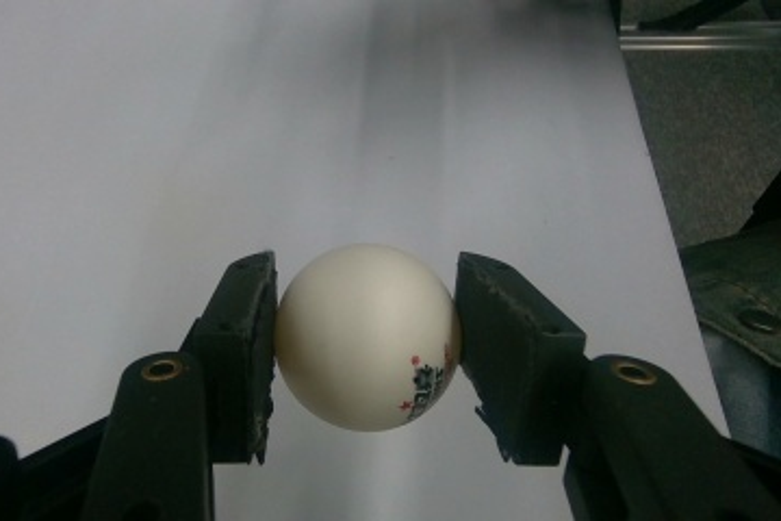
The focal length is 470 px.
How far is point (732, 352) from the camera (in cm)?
24.2
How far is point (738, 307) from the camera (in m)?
0.256
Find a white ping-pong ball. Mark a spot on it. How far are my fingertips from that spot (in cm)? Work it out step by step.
Where the fingertips would meet: at (365, 292), depth ≈ 11.4 cm
White ping-pong ball: at (365, 335), depth ≈ 7.5 cm
Forward = object depth − fingertip depth = 7.5 − 11.4 = -3.9 cm
Right of the fingertips ≈ -0.3 cm
Down from the fingertips ≈ 0.4 cm
Straight-line distance = √(forward² + right² + down²) = √((-3.9)² + (-0.3)² + 0.4²) = 3.9 cm
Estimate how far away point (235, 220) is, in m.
0.230
